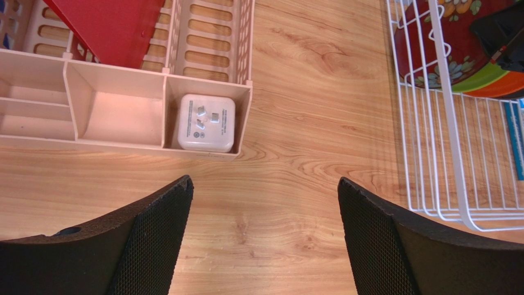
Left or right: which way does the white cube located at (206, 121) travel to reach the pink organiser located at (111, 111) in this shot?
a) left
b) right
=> a
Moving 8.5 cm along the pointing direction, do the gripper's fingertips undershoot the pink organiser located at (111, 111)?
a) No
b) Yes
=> b
